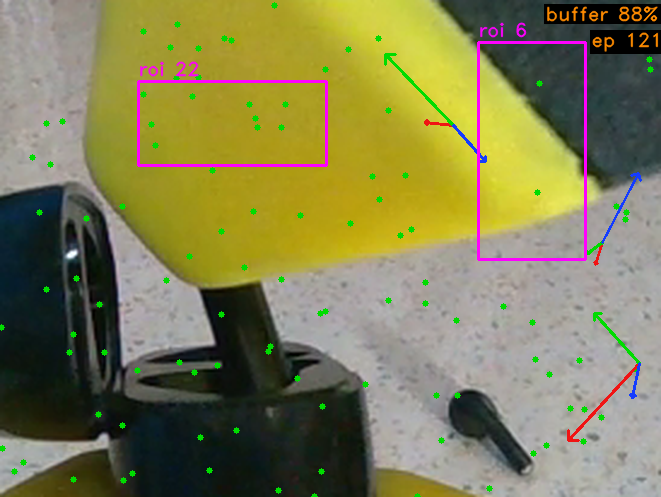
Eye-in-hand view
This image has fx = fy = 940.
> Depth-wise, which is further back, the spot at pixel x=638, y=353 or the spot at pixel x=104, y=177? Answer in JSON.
{"answer": "spot at pixel x=638, y=353"}
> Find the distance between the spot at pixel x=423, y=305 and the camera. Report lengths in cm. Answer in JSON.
{"answer_cm": 36.3}
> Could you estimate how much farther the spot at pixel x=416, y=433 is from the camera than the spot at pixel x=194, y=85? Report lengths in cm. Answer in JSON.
{"answer_cm": 24.8}
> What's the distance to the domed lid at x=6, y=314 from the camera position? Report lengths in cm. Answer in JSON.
{"answer_cm": 6.5}
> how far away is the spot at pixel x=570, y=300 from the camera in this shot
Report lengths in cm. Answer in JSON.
{"answer_cm": 36.6}
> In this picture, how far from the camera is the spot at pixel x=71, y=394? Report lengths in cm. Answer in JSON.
{"answer_cm": 6.6}
